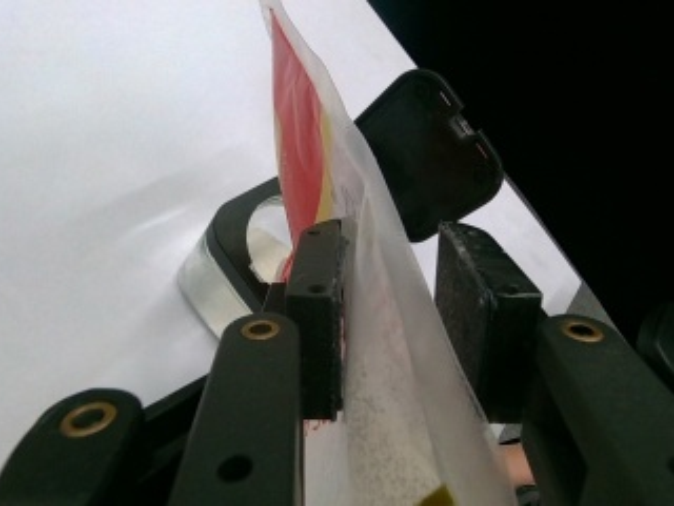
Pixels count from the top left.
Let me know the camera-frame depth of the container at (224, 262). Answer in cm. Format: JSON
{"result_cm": 21.5}
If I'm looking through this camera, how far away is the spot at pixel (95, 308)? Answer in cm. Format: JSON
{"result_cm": 25.2}
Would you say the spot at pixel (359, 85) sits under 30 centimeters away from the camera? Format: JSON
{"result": false}
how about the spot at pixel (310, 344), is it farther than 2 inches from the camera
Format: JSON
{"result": true}
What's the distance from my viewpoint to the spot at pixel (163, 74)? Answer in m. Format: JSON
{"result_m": 0.322}
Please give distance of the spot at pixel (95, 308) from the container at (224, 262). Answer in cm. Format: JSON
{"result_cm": 9.1}
